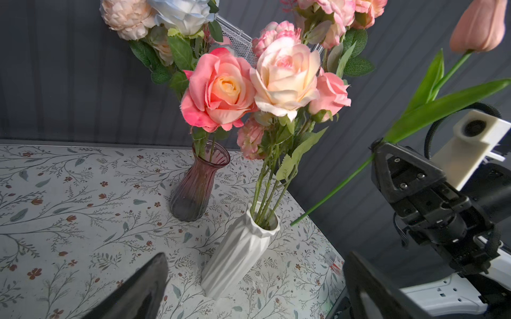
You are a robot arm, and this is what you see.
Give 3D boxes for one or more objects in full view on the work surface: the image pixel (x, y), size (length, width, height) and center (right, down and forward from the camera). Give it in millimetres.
1. white ceramic vase: [245, 242], [71, 37, 228], [-54, 199, 364] mm

